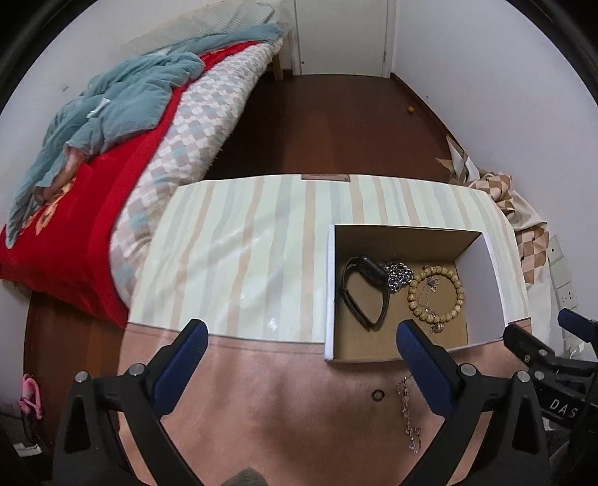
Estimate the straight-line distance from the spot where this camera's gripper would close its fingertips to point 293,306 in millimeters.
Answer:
116

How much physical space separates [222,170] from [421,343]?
1.129 meters

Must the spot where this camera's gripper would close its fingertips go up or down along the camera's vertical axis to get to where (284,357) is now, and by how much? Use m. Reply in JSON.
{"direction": "down", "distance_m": 0.071}

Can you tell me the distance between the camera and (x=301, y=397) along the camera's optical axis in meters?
0.198

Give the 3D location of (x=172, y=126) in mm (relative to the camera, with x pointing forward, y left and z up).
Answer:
(424, 307, 305)

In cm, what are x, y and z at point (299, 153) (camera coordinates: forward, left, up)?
(104.5, 0.7, 49.2)

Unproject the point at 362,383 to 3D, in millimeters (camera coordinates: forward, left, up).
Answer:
(201, -63, -131)

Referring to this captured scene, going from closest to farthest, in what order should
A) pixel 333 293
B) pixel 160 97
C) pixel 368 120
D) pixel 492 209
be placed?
pixel 333 293 < pixel 492 209 < pixel 160 97 < pixel 368 120

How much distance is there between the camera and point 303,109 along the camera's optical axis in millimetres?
1283

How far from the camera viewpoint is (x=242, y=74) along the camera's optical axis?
2.191ft

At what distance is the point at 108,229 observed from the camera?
0.260 metres

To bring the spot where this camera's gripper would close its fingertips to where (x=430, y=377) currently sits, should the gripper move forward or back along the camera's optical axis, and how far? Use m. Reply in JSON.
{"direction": "back", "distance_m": 0.062}

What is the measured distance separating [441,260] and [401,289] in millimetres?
70

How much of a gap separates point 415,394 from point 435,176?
1.074 metres

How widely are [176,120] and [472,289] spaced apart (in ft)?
2.197

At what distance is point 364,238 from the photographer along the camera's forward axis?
0.728 ft

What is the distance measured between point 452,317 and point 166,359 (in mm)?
273

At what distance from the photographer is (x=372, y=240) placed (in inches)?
8.82

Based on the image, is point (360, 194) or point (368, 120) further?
point (368, 120)

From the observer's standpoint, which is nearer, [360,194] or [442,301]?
[442,301]

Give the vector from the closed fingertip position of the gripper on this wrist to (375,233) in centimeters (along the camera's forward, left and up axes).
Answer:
(8.3, -7.2, 5.5)

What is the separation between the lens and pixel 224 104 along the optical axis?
0.512 m

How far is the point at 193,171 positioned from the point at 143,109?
26.2 centimetres

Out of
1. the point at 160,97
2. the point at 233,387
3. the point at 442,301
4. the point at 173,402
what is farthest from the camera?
the point at 160,97

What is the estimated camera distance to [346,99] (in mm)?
1349

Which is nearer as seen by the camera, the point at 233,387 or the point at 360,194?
the point at 233,387

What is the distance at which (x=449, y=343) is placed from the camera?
8.15 inches
